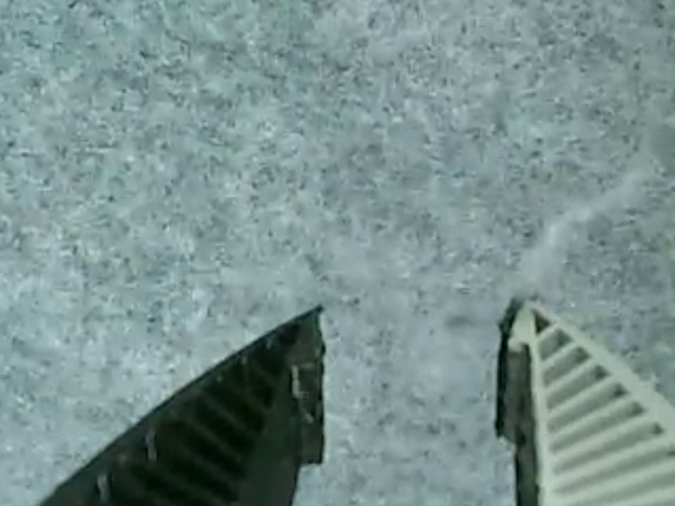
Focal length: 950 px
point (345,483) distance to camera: 17.0 centimeters
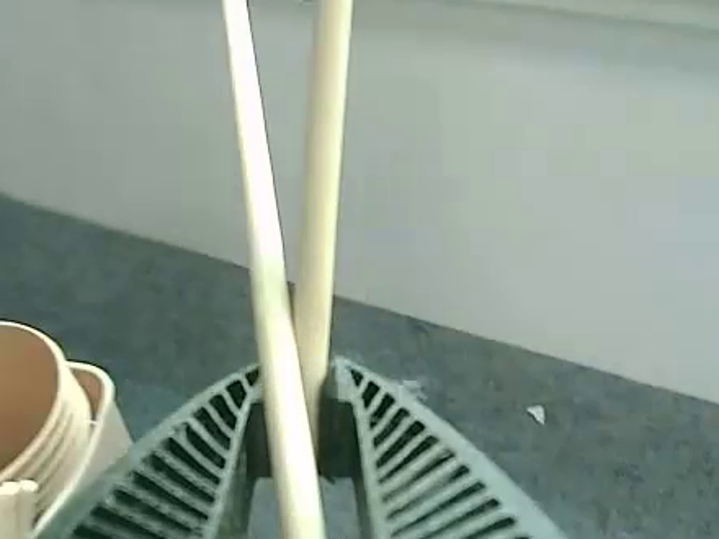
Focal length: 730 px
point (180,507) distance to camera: 9.2 centimeters
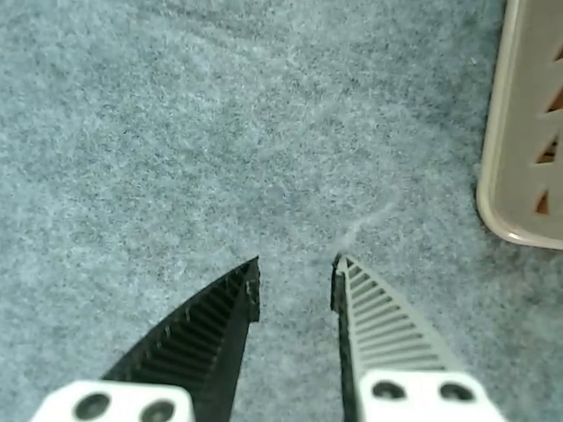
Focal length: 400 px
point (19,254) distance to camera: 15.5 centimeters
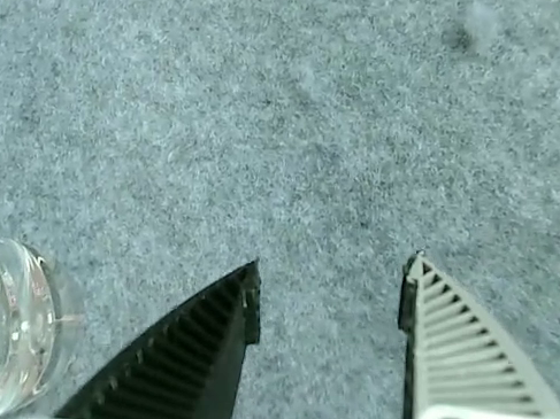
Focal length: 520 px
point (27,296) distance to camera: 17.6 centimeters
